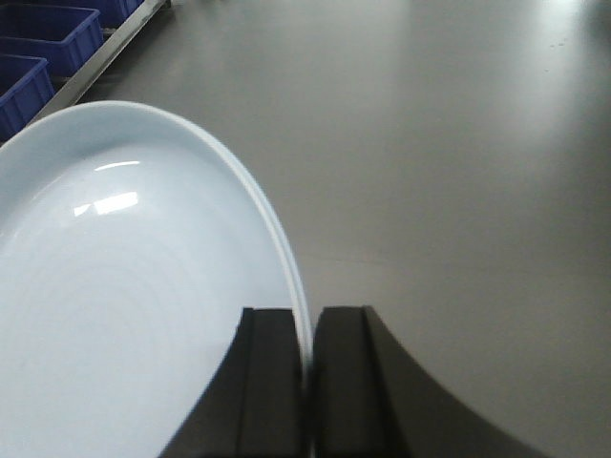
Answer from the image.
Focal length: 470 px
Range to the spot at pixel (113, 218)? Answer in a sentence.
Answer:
It's roughly 17 centimeters from the lens.
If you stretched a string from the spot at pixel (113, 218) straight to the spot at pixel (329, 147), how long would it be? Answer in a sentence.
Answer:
That's roughly 166 centimeters.
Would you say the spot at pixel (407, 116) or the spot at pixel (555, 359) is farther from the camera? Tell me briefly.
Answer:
Probably the spot at pixel (407, 116).
